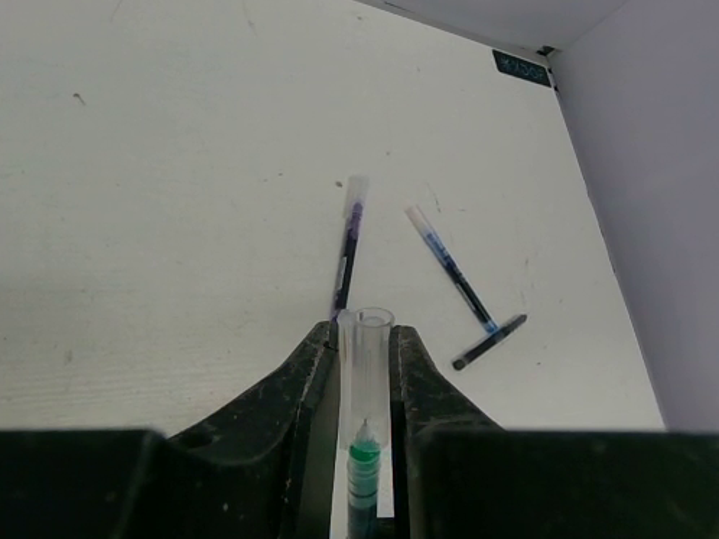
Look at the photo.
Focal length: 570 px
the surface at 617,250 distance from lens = 29.6 in
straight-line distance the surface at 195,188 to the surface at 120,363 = 5.4 in
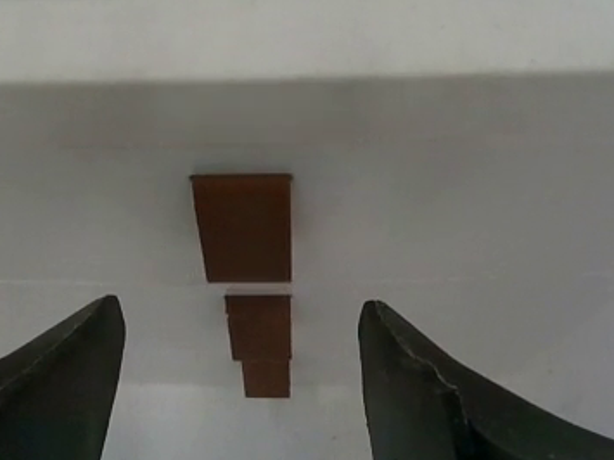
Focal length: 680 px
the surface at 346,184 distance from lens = 5.4 in
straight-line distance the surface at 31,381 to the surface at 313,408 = 9.6 in
